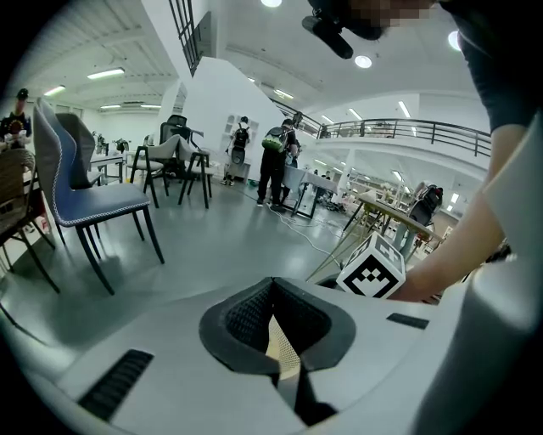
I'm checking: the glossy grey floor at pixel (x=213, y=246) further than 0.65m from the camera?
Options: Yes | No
Yes
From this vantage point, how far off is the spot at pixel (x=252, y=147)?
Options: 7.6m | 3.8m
3.8m
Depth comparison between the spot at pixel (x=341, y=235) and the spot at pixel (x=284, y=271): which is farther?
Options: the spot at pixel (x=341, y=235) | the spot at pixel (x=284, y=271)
the spot at pixel (x=341, y=235)
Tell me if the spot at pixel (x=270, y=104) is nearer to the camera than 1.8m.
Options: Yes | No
No
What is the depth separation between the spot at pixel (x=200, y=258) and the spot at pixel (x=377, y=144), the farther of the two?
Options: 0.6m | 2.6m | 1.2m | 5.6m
2.6m
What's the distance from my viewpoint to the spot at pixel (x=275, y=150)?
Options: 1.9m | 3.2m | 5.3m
1.9m
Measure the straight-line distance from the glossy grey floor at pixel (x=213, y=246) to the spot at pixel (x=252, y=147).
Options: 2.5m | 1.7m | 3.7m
3.7m
